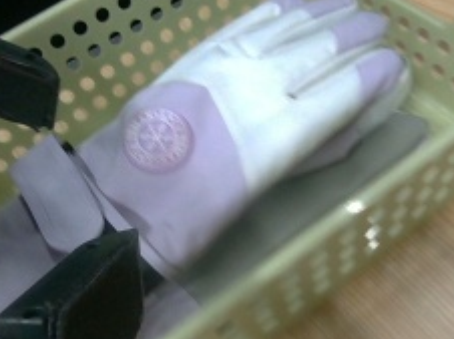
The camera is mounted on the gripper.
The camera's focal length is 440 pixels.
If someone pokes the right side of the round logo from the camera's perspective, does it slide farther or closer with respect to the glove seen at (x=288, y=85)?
farther
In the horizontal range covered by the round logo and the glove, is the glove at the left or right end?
right
